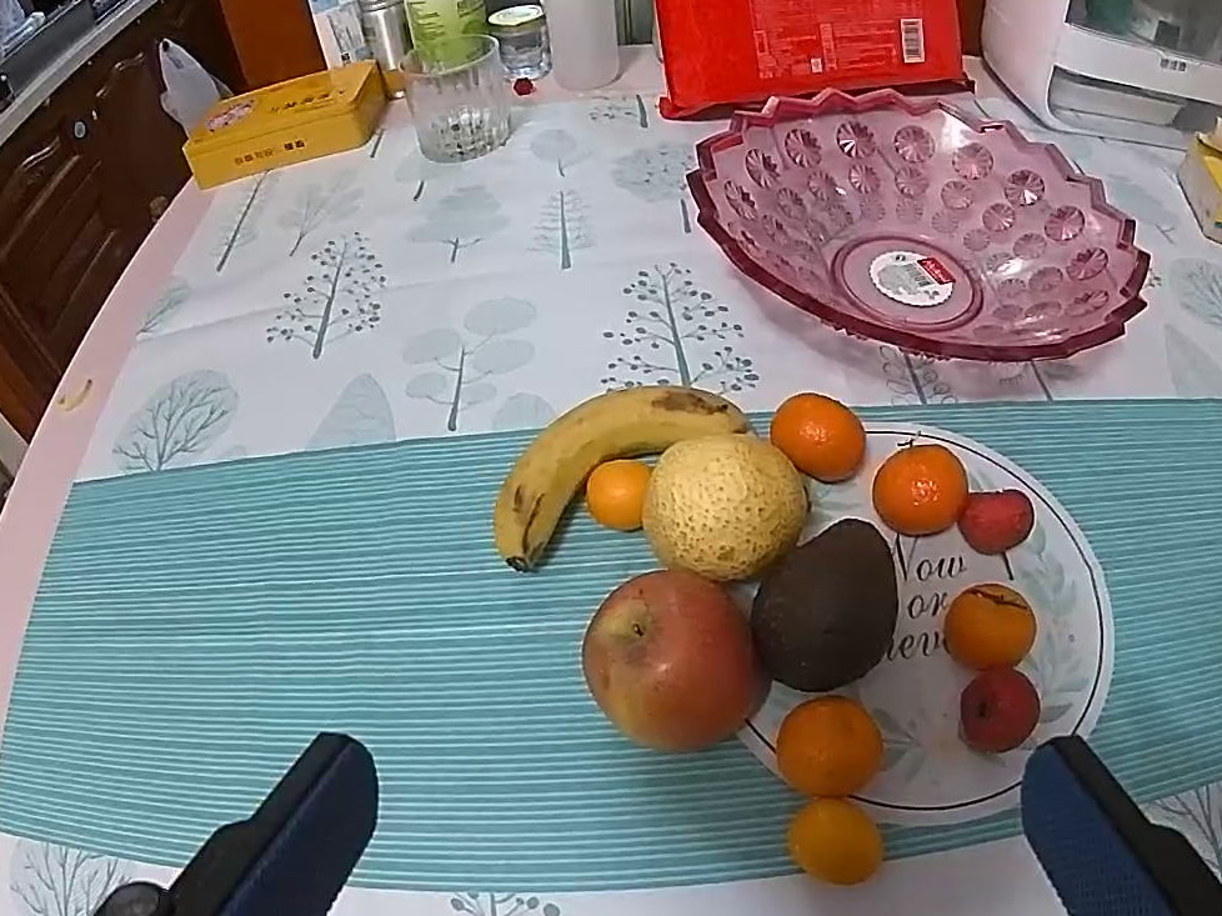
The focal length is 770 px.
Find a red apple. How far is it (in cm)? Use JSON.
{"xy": [674, 660], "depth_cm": 27.1}
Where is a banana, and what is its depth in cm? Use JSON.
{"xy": [615, 446], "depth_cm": 36.1}
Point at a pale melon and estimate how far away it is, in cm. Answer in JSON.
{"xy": [724, 506], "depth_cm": 29.0}
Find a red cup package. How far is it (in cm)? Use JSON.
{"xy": [809, 15], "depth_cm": 51.6}
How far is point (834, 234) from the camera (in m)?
0.48
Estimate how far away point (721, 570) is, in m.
0.30
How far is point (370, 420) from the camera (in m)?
0.40
